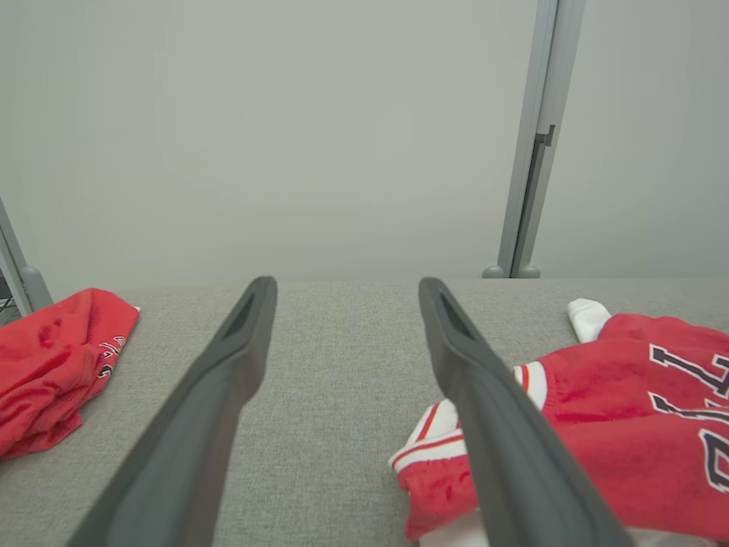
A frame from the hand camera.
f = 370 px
Input: What's the 3D distance pixel (655, 136) to pixel (10, 384)?
a. 87.8cm b. 48.7cm
Output: a. 87.8cm
Input: How far away from the viewer does pixel (616, 371) sit?
a. 48.9cm b. 23.0cm
Output: b. 23.0cm
Input: Pixel (430, 157) vs pixel (332, 434): is the first one nearer the camera?
a. No b. Yes
Output: a. No
